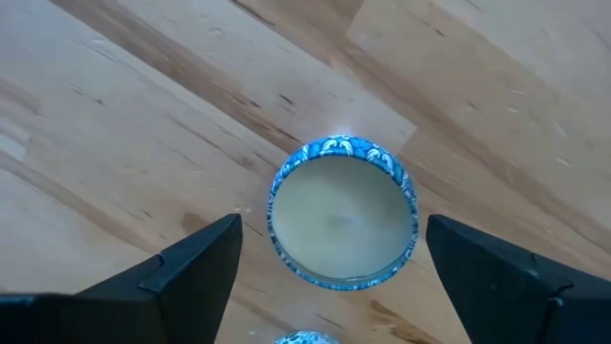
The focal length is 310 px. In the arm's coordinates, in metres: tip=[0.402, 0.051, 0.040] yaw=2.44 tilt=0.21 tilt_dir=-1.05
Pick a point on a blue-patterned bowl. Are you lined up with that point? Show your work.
Blue-patterned bowl: pixel (348, 146)
Going straight down, the gripper lands at: (351, 183)
Offset right in the picture ~ 0.001 m
Offset up in the picture ~ 0.025 m
Picture right, in the arm's axes = (cos(yaw), sin(yaw)) = (cos(2.44), sin(2.44)) = (-0.764, 0.645)
Picture up, in the arm's axes = (-sin(yaw), cos(yaw)) = (-0.645, -0.764)
Move = offset right * picture right + offset up * picture up = 0.001 * (-0.764, 0.645) + 0.025 * (-0.645, -0.764) = (-0.017, -0.018) m
New position = tip + move = (0.402, 0.051) + (-0.017, -0.018) = (0.385, 0.033) m
Distance to move = sqrt((-0.017)**2 + (-0.018)**2) = 0.025 m
Lined up (within 0.02 m)? 0.025 >= 0.02, so no
